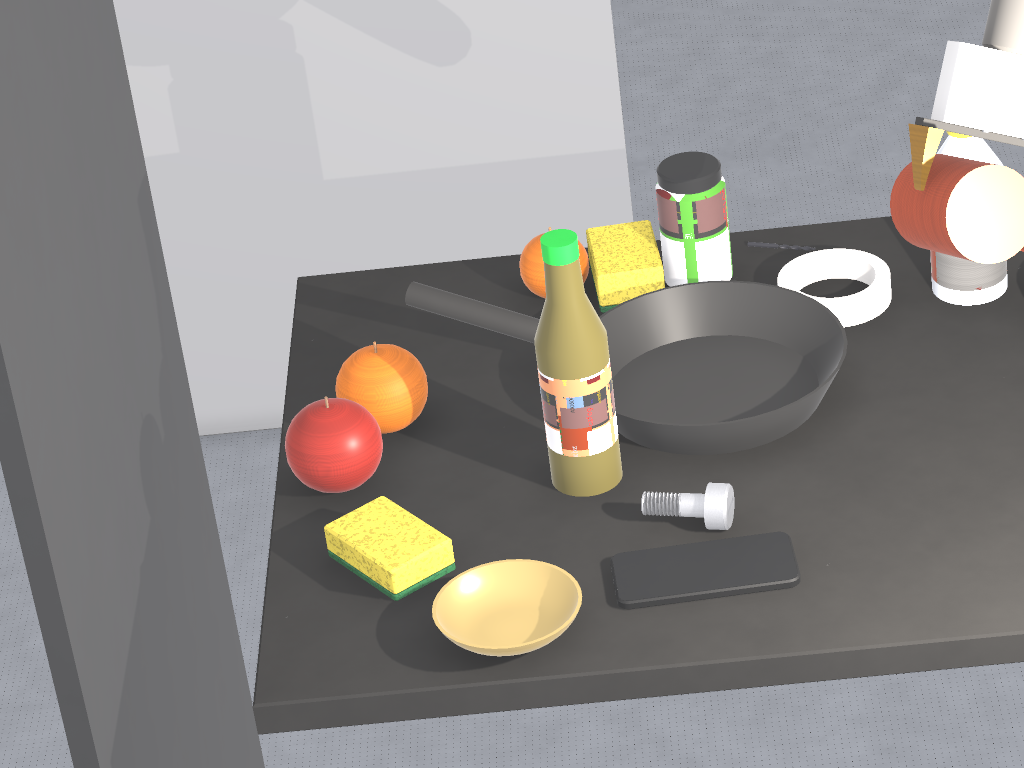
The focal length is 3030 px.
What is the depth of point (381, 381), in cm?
260.7
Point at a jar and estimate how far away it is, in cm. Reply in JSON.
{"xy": [693, 219], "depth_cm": 274.8}
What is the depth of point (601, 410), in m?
2.497
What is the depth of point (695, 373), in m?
2.672
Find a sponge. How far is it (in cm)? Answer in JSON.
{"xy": [389, 548], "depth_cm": 244.7}
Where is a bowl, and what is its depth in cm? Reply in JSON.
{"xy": [507, 606], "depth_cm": 240.6}
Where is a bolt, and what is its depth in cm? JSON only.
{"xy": [695, 505], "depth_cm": 246.1}
